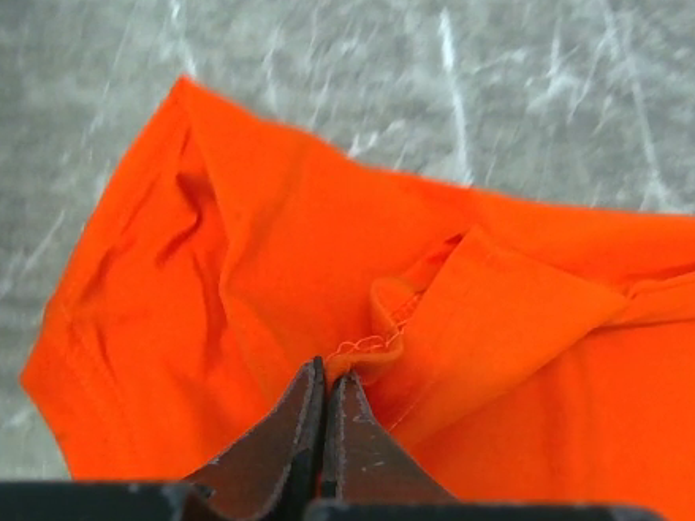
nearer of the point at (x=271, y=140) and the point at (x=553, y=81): point at (x=271, y=140)
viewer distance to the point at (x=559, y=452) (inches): 11
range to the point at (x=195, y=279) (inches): 10
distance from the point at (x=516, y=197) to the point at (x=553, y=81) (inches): 3
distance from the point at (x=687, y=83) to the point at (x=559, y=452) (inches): 9
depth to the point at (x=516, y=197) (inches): 12
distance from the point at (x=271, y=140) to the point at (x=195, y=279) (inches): 3
